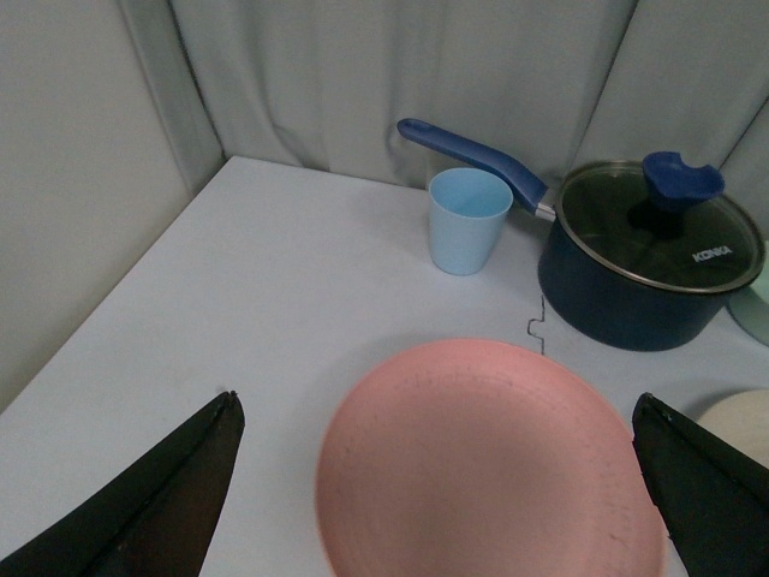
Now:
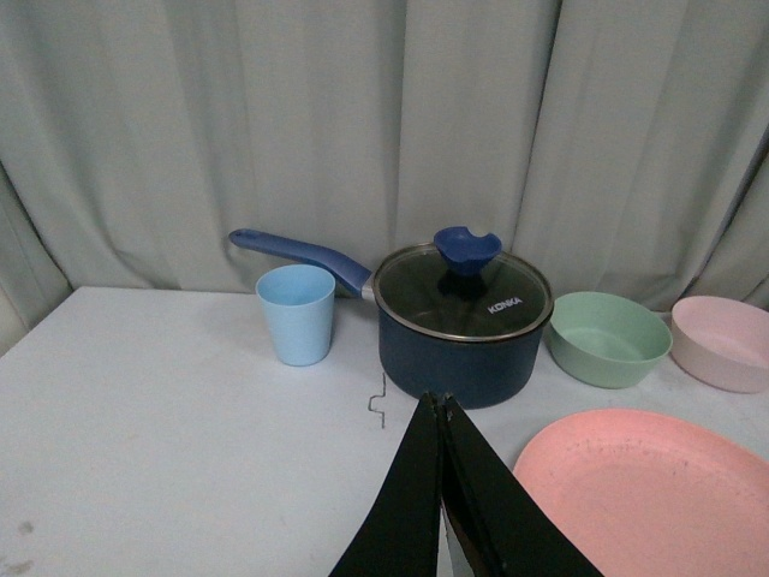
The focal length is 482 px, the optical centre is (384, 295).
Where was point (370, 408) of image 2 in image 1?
[529, 331]
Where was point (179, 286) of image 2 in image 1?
[329, 168]
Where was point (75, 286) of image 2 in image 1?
[228, 155]
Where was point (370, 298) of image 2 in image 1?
[546, 217]
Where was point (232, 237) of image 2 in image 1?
[401, 127]
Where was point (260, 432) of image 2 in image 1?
[418, 336]
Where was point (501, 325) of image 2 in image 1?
[698, 274]
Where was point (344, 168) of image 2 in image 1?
[546, 65]
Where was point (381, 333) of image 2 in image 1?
[546, 254]
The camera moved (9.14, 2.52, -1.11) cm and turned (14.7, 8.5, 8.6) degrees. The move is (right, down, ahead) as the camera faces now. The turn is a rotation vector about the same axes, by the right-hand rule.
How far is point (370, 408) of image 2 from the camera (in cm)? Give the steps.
Match in image 1: (529, 331)
Lens distortion: small
Without the rotation = (529, 331) rotated by (-14.7, -8.5, -8.6) degrees = (472, 439)
Parallax in x = 472 - 370 = 102 px
Pixels from centre = 472 - 384 = 88 px
Depth = (focal length * move right - pixels from centre * move ahead) / parallax = (482 * 9.14 - 88 * (-1.11)) / 102 = (4405.48 - (-97.68)) / 102 = 4503.16 / 102 = 44.1 cm
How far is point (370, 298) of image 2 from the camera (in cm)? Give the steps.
Match in image 1: (546, 217)
Lens distortion: small
Without the rotation = (546, 217) rotated by (-14.7, -8.5, -8.6) degrees = (464, 325)
Parallax in x = 464 - 370 = 94 px
Pixels from centre = 464 - 384 = 80 px
Depth = (focal length * move right - pixels from centre * move ahead) / parallax = (482 * 9.14 - 80 * (-1.11)) / 94 = (4405.48 - (-88.8)) / 94 = 4494.28 / 94 = 47.8 cm
